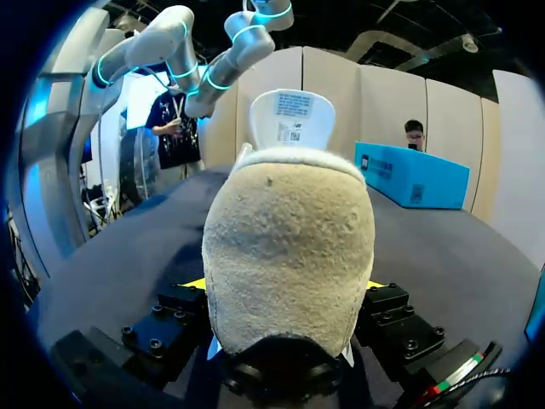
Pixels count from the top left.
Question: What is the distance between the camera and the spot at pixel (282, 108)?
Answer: 5.9 in.

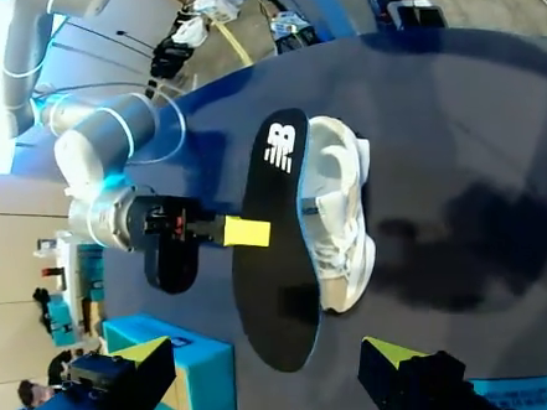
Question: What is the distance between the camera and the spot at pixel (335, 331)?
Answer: 15.7 in.

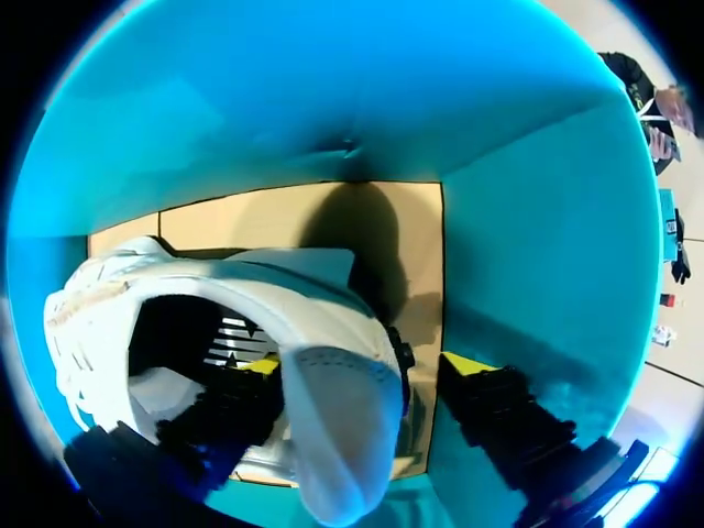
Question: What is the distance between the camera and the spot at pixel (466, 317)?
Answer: 5.0 in.

